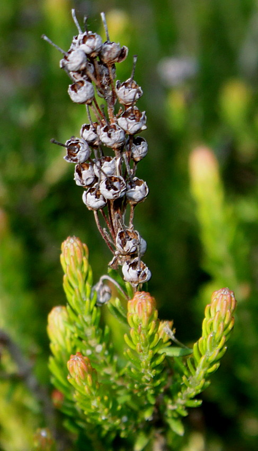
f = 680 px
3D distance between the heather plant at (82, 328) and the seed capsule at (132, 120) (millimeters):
30
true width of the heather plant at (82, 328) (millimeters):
22
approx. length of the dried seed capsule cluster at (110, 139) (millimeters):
35
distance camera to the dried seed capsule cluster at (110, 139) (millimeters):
84
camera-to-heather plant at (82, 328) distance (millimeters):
94
